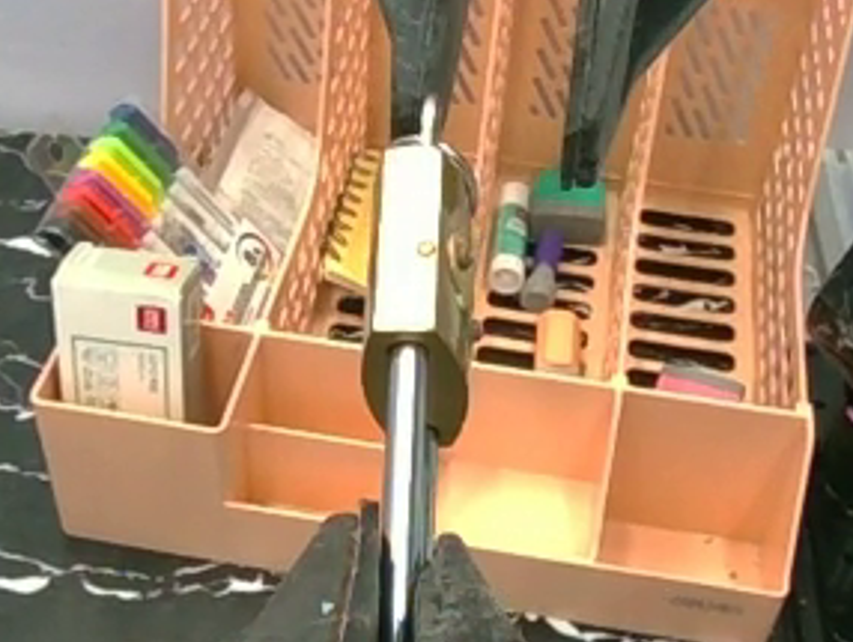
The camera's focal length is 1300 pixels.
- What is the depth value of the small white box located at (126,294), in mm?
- Approximately 526 mm.
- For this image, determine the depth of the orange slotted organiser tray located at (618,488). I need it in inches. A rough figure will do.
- Approximately 23 in.
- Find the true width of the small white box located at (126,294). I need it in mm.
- Approximately 59 mm.
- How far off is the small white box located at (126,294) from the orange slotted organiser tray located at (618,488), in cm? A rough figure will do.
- Approximately 24 cm.
